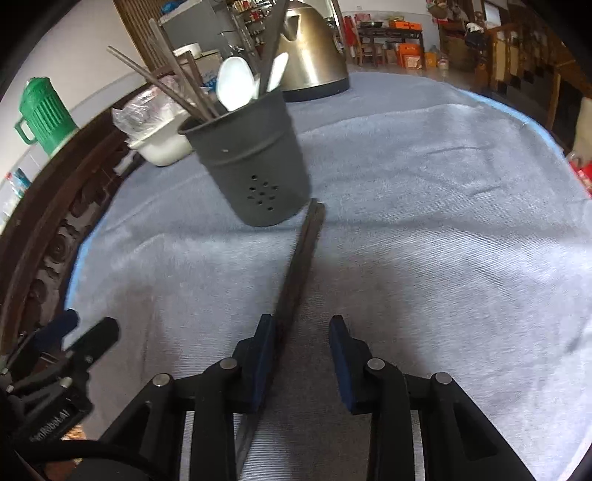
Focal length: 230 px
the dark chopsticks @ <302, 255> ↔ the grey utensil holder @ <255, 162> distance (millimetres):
70
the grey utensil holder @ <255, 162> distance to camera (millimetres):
137
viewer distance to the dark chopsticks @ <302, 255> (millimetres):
158
